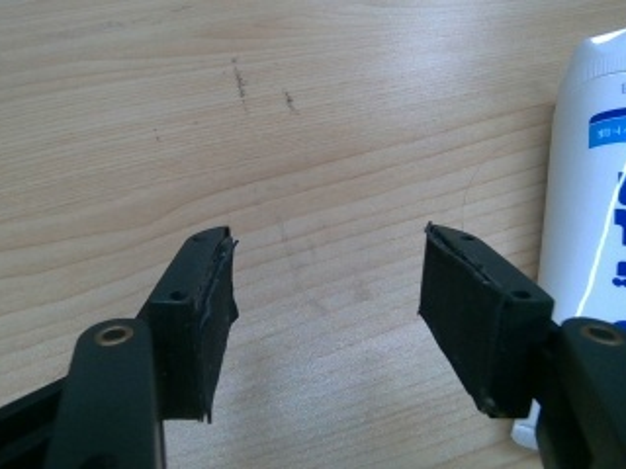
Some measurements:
The distance from the surface at (341, 75) to the tube at (619, 196) is 0.129 metres.
Of the surface at (536, 42) and the tube at (619, 196), the more remote from the camera is the surface at (536, 42).
The camera is separated from the surface at (595, 141) by 0.151 metres.
Between the surface at (353, 149) and the surface at (313, 358), the lens is nearest to the surface at (313, 358).
Checking the surface at (341, 75) against the surface at (212, 364), the one with less depth is the surface at (212, 364).
The camera sees the surface at (312, 20) at a depth of 0.235 metres.
